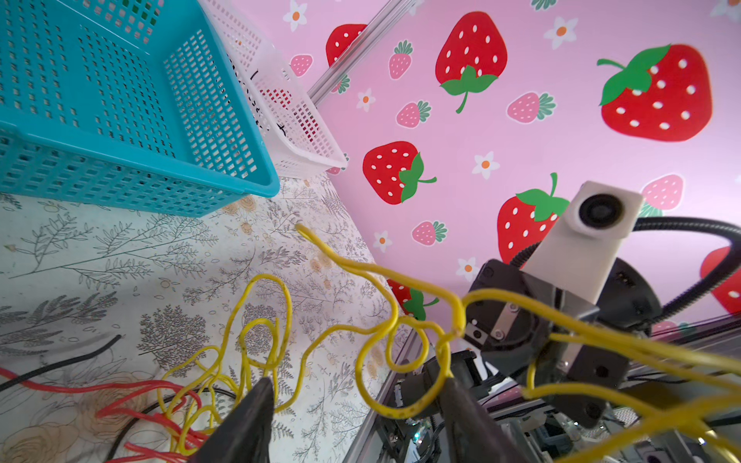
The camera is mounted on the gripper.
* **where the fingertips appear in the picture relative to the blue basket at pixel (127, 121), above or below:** Below.
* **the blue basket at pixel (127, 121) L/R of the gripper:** Left.
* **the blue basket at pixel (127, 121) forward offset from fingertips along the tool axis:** 11 in.
